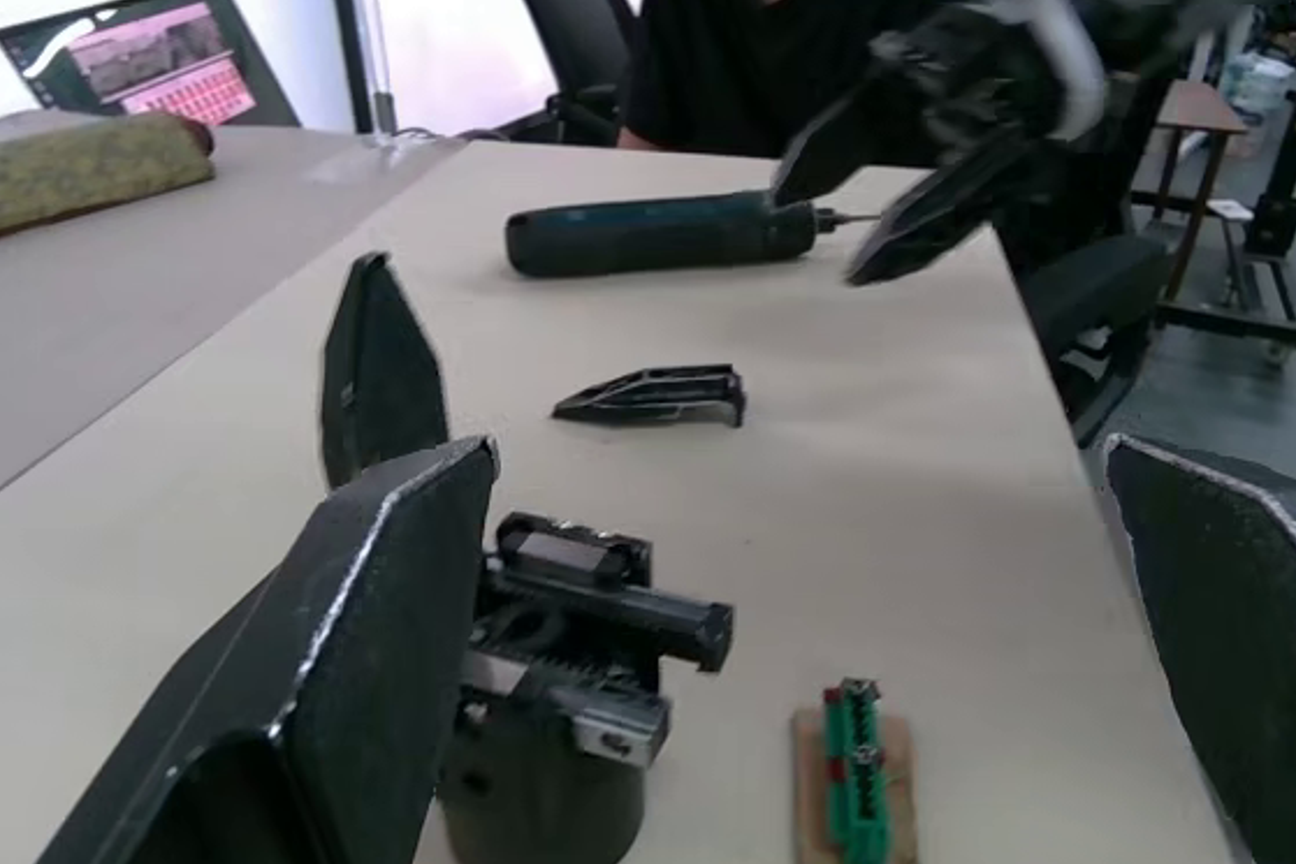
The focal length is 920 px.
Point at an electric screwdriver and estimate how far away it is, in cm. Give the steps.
Location: (590, 239)
Edges: (678, 200), (683, 267)
Apparent size = sqrt((683 - 678)^2 + (267 - 200)^2) = 67 px
True size: about 3.8 cm
Distance = focal length * true size / apparent size = 920 * 3.8 / 67 = 52.2 cm
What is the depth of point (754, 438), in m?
0.365
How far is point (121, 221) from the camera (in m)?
0.556
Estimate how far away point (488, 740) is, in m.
0.175
